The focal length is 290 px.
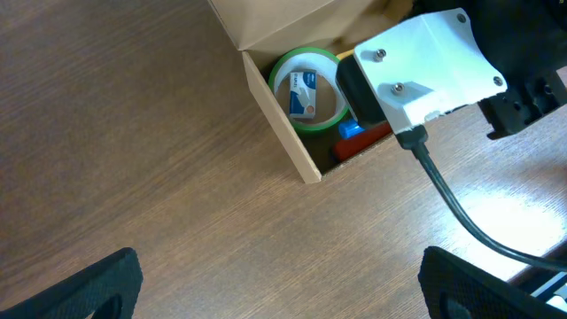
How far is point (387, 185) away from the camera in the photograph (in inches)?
13.54

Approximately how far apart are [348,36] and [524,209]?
302 millimetres

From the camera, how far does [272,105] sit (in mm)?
252

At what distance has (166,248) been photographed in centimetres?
32.9

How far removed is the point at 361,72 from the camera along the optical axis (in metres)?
0.15

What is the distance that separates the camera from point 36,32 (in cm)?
35.1

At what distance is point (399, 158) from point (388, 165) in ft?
0.05

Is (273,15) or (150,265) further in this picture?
(150,265)

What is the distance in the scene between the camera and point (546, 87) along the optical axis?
0.17 metres

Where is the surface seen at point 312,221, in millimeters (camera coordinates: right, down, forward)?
(33, 73, 337)

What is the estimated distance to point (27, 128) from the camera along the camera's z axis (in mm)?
338

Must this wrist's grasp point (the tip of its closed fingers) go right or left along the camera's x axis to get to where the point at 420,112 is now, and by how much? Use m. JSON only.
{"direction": "right", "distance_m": 0.070}

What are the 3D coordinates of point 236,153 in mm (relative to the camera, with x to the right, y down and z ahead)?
(-57, -7, 342)

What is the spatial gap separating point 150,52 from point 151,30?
0.095ft

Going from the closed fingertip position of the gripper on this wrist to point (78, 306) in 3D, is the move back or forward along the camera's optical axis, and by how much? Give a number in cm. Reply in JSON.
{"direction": "back", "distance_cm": 2.8}

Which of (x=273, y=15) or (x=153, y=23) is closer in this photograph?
(x=273, y=15)

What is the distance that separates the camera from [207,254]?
12.98 inches

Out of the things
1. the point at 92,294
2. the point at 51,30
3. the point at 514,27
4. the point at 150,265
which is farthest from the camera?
the point at 51,30

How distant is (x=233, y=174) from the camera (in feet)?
1.11

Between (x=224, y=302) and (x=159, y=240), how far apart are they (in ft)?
0.34

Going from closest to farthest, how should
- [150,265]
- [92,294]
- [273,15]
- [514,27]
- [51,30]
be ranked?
[92,294], [514,27], [273,15], [150,265], [51,30]

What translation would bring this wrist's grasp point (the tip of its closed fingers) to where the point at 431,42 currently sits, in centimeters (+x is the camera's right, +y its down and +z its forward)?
(7.8, -9.5, 5.4)

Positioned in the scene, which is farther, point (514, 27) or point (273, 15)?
point (273, 15)

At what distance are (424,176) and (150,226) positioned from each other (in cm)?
33.0

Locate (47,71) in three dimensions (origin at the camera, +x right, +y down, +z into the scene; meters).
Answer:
(-0.288, -0.108, 0.346)

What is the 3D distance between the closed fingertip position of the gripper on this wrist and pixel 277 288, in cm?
25.9

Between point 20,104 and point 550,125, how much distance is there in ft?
2.14
